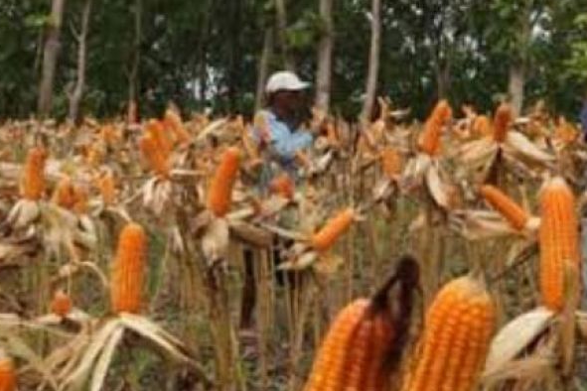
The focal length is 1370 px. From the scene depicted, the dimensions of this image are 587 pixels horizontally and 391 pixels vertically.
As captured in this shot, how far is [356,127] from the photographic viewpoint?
950 cm

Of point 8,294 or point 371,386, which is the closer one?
point 371,386

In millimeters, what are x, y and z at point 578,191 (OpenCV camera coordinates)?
(1666, -25, 8047)

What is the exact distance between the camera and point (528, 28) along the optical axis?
68.7ft

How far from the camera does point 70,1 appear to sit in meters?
44.8

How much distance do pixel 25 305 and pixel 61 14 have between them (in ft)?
80.2

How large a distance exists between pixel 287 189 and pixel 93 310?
1.81 meters

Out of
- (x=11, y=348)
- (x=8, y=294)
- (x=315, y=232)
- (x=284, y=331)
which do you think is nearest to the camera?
(x=11, y=348)

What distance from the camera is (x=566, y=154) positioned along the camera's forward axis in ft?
25.4

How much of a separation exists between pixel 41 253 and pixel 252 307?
309 centimetres

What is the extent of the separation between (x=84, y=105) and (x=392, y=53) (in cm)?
1056

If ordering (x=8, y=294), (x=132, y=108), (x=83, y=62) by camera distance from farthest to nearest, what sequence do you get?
1. (x=83, y=62)
2. (x=132, y=108)
3. (x=8, y=294)

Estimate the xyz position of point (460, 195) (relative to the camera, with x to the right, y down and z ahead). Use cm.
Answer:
(76, 0, 625)

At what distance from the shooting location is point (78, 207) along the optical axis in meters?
5.46

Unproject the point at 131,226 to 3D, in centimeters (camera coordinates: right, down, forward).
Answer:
(-33, 6, 279)

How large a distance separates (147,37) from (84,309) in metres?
41.2

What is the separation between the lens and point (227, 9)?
47.4m

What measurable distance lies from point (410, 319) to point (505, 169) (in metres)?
5.29

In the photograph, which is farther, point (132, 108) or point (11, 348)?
point (132, 108)

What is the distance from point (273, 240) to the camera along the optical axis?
4.97 metres

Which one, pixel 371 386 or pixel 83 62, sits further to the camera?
pixel 83 62

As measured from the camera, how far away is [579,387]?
5.25 metres

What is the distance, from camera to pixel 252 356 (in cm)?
766
